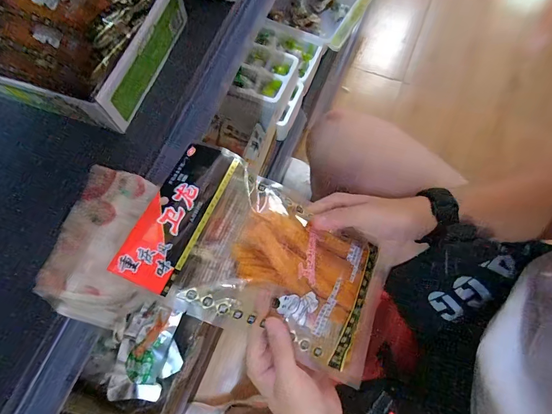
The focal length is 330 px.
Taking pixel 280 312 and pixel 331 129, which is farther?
pixel 331 129

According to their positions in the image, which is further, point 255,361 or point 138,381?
point 138,381

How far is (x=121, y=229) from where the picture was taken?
1.085ft

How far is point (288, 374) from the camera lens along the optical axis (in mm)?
292

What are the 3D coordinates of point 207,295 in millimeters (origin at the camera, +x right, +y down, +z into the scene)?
(-56, 73, 271)

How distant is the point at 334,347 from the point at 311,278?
0.07m

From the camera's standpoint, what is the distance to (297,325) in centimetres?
29.7

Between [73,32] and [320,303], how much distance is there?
364 mm

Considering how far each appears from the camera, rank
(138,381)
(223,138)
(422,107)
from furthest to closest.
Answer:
(422,107)
(223,138)
(138,381)

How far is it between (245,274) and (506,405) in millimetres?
252

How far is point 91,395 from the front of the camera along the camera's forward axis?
1.824 feet

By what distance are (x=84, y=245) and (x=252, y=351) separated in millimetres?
190

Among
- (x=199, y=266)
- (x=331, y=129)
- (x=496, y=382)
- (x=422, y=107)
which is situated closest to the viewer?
(x=199, y=266)

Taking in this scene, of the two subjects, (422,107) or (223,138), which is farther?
(422,107)

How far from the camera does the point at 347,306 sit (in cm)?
31.7

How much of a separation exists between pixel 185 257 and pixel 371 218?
0.564ft

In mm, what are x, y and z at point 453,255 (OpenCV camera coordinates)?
(206, 56, 382)

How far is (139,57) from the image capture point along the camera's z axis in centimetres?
36.5

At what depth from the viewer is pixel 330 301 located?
306mm

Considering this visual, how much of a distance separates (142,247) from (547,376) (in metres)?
0.33

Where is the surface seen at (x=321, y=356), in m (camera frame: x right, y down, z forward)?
(0.041, 0.136, 0.300)

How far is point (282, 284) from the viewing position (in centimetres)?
29.1

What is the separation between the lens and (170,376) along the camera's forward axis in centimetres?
57.9
